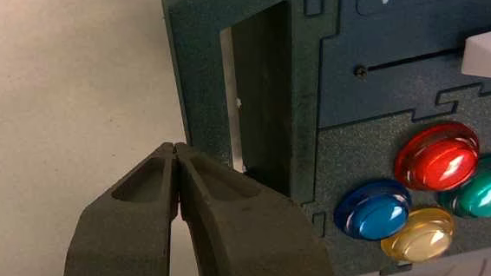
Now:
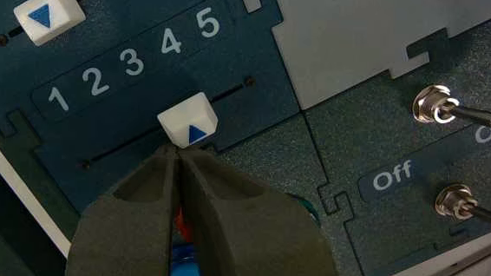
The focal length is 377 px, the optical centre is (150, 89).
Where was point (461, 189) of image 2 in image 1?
out of view
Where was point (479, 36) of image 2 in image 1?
out of view
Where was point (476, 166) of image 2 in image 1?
out of view
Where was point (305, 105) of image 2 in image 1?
out of view
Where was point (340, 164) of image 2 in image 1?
out of view
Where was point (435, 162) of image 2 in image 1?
out of view
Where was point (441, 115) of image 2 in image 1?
out of view
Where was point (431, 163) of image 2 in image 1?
out of view
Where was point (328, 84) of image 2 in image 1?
out of view
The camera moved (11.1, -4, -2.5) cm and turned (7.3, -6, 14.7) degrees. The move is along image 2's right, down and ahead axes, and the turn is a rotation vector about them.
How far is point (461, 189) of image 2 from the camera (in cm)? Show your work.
Same point in image 1: out of view, so can't triangulate
Depth ≈ 16.9 cm
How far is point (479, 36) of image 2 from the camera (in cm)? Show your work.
Same point in image 1: out of view, so can't triangulate
Depth ≈ 14.7 cm
